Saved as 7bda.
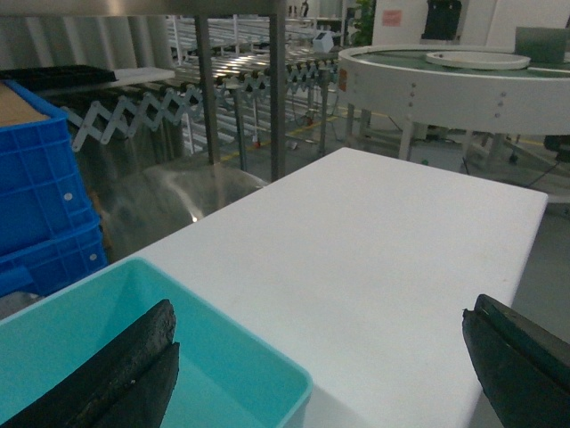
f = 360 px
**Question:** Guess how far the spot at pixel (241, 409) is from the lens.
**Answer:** 333 mm.

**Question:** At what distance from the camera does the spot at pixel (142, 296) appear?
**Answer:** 389 mm.

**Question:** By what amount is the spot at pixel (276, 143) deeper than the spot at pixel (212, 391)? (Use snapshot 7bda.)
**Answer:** 930 mm.

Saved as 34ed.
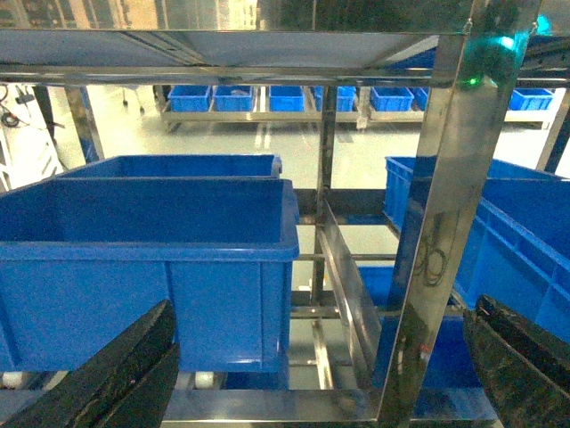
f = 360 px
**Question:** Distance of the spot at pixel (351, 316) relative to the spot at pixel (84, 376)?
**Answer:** 569 mm.

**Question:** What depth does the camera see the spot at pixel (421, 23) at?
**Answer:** 193 mm.

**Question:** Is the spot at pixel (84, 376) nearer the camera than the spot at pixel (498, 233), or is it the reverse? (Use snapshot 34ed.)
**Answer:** The spot at pixel (84, 376).

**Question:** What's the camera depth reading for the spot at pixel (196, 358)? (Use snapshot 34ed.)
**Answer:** 432 mm.

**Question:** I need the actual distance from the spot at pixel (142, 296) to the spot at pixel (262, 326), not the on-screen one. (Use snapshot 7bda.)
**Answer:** 141 mm.

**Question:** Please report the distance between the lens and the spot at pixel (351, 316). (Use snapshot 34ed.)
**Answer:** 607 mm.

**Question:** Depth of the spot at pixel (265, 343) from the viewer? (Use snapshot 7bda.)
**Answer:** 270 mm.

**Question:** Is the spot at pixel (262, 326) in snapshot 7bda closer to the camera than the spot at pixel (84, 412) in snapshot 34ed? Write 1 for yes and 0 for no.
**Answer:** 0

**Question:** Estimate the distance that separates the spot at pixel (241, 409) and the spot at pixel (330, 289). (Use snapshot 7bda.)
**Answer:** 205 mm.

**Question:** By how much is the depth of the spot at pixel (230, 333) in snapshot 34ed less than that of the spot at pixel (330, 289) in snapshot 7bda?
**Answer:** 78 mm.

